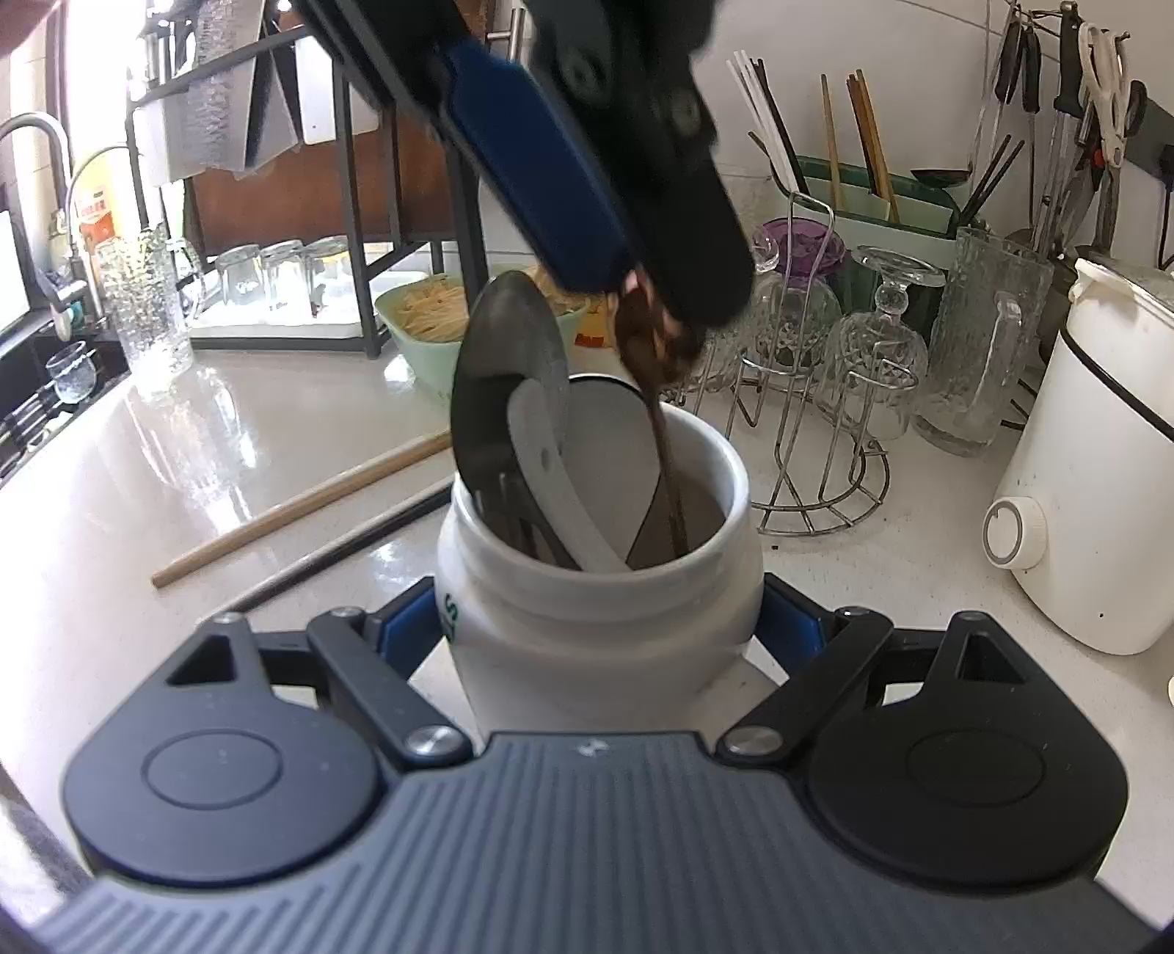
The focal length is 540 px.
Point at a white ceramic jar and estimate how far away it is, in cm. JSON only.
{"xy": [552, 650], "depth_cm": 9.1}
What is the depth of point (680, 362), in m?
0.10
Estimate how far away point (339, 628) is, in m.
0.08
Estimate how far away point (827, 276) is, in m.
0.30
